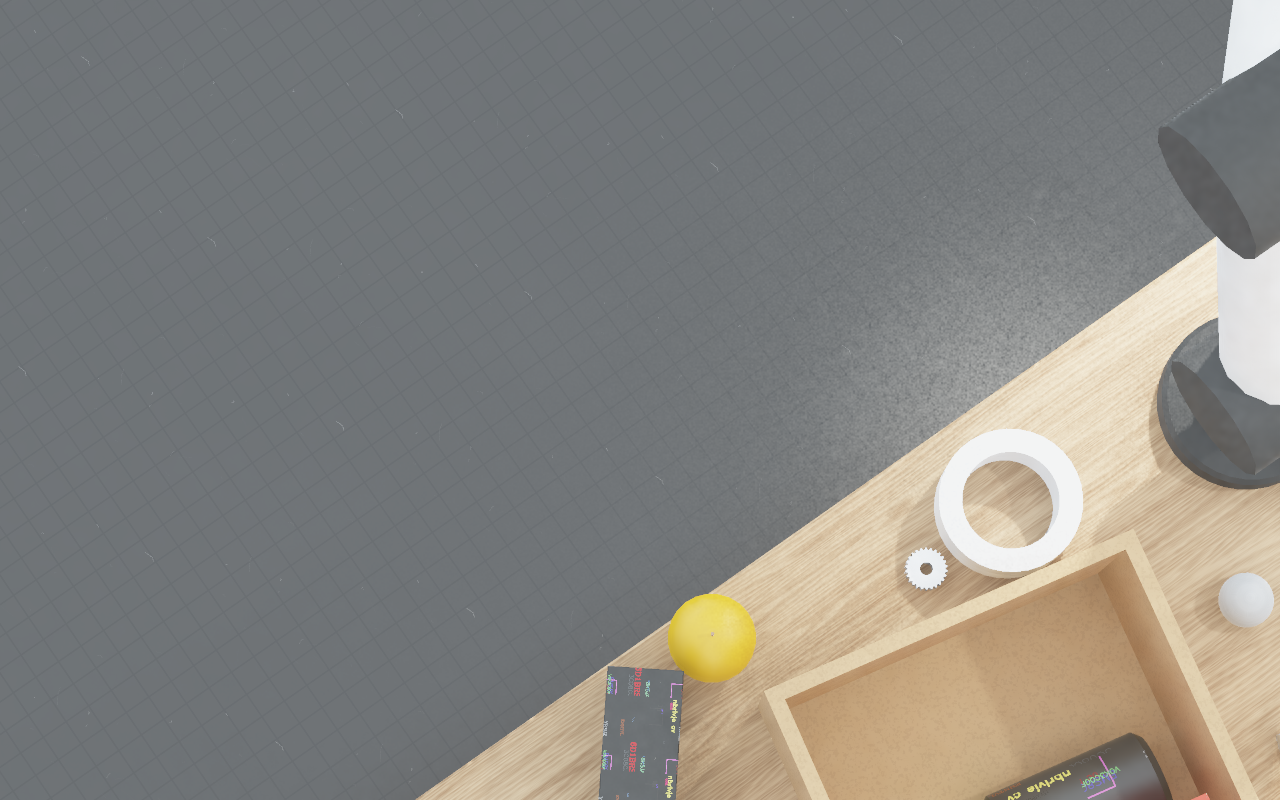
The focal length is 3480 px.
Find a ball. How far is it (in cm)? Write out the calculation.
Pixel: (1246, 600)
Endpoints: (1227, 581), (1265, 619)
Size in the image = √((1265 − 1227)² + (619 − 581)²) = 54 px
True size ≈ 4.2 cm
Depth = focal length × true size / size in the image = 3480 × 4.2 / 54 = 270.7 cm
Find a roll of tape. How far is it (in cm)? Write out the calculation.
Pixel: (1044, 466)
Endpoints: (954, 556), (1060, 450)
Size in the image = √((1060 − 954)² + (556 − 450)²) = 150 px
True size ≈ 11.8 cm
Depth = focal length × true size / size in the image = 3480 × 11.8 / 150 = 273.8 cm
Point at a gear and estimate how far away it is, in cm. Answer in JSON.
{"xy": [929, 560], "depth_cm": 273.6}
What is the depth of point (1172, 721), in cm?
269.4
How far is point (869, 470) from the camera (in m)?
3.454
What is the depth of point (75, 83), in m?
3.520
